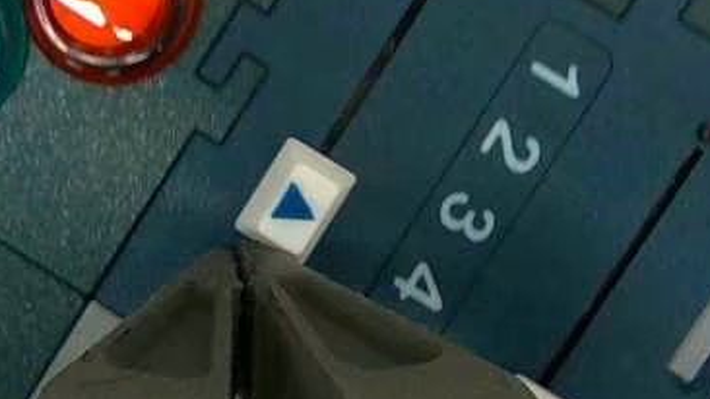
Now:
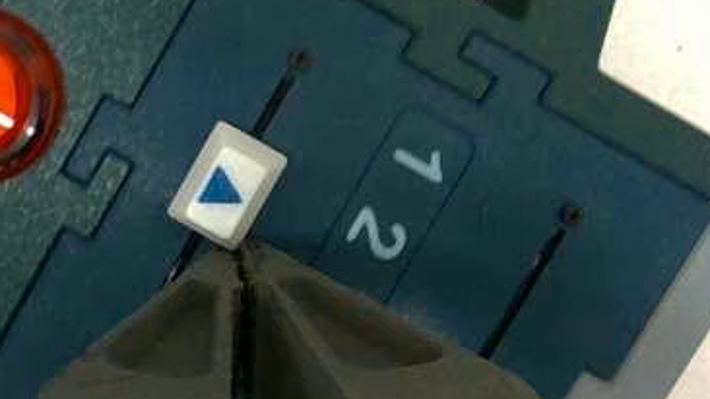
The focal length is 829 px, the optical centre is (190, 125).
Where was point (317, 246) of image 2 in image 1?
[449, 156]
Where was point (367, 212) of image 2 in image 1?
[501, 124]
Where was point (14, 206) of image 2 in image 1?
[147, 106]
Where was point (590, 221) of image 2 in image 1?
out of view
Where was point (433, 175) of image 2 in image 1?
[570, 90]
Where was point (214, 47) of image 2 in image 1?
out of view
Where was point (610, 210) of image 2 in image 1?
out of view
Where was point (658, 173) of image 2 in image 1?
out of view
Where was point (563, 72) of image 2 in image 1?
out of view
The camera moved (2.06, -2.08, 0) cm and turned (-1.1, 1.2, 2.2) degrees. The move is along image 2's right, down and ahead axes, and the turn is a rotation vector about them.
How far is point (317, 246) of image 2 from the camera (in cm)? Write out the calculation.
Match in image 1: (449, 156)
Lens distortion: small
With the camera's turn undone = (449, 156) rotated by (1.1, -1.2, -2.2) degrees = (431, 130)
Parallax in y = 130 − 246 = -116 px
Pixels from centre = 130 − 125 = 5 px
Depth = (focal length × move down − pixels from centre × move ahead) / parallax = (829 × (-2.08) − 5 × 0) / (-116) = (-1724.32 − 0) / (-116) = -1724.32 / (-116) = 14.9 cm
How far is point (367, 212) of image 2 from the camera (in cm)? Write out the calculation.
Match in image 1: (501, 124)
Lens distortion: small
With the camera's turn undone = (501, 124) rotated by (1.1, -1.2, -2.2) degrees = (481, 97)
Parallax in y = 97 − 212 = -115 px
Pixels from centre = 97 − 125 = -28 px
Depth = (focal length × move down − pixels from centre × move ahead) / parallax = (829 × (-2.08) − (-28) × 0) / (-115) = (-1724.32 − 0) / (-115) = -1724.32 / (-115) = 15.0 cm
